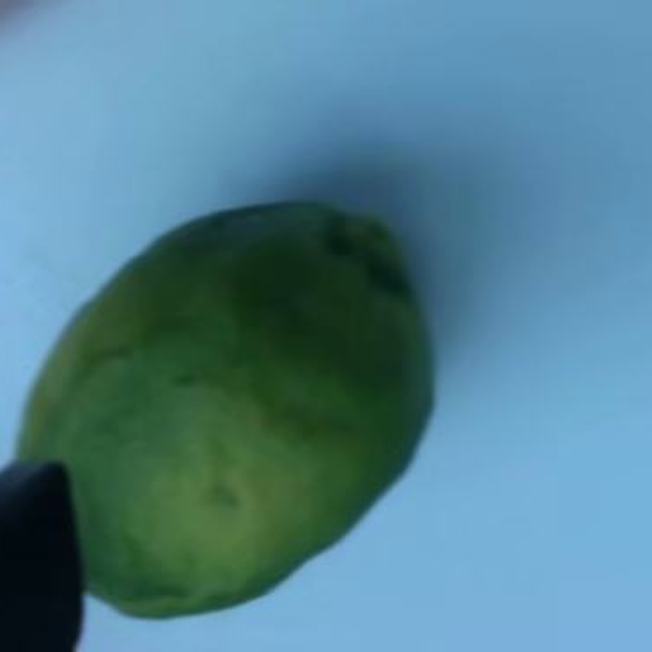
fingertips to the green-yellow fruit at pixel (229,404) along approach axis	3.1cm
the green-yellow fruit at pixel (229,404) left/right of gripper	Left
